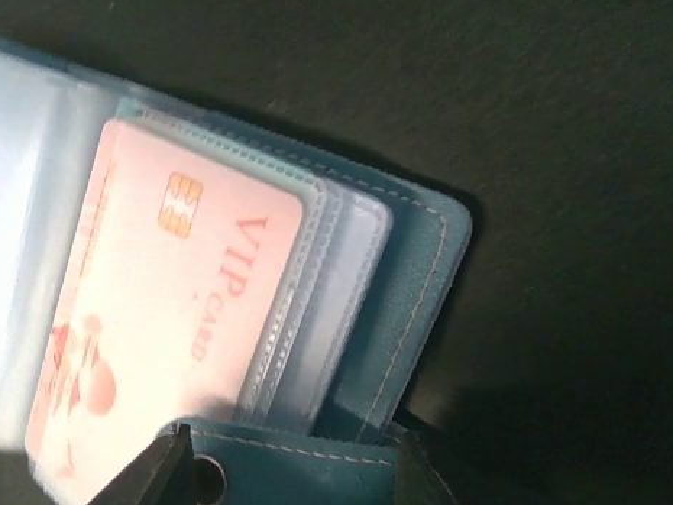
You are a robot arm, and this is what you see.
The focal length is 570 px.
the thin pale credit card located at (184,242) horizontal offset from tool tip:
Left: 0.02 m
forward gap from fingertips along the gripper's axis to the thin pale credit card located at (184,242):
0.03 m
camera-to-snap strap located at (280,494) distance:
0.10 m
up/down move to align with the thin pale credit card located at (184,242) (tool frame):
Up: 0.03 m
